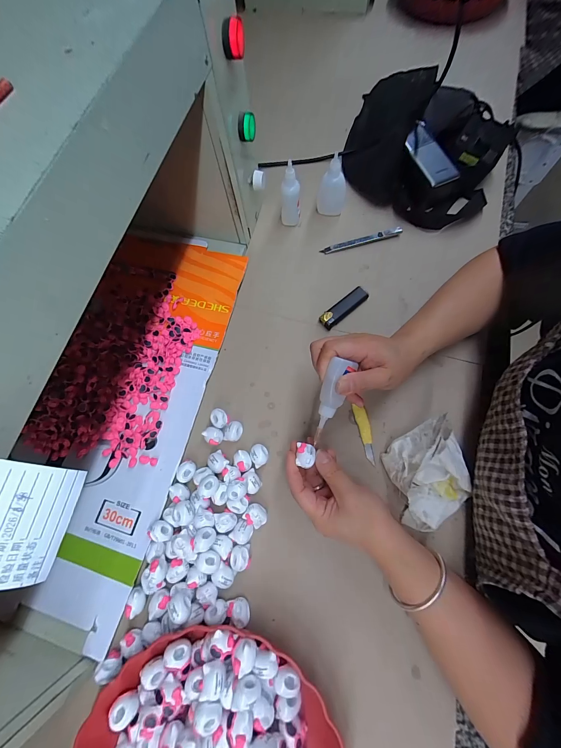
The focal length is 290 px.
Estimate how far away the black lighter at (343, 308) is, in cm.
42.2
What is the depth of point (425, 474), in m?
0.30
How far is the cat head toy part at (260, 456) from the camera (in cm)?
36.2
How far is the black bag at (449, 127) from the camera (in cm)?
47.9
